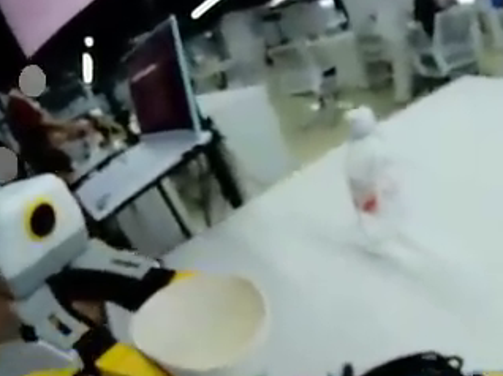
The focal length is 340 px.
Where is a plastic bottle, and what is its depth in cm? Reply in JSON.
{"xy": [372, 176], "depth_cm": 34.0}
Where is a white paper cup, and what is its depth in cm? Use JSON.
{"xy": [203, 326], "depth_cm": 15.6}
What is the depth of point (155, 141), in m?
0.756
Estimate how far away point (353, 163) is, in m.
0.349
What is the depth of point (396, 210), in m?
0.363
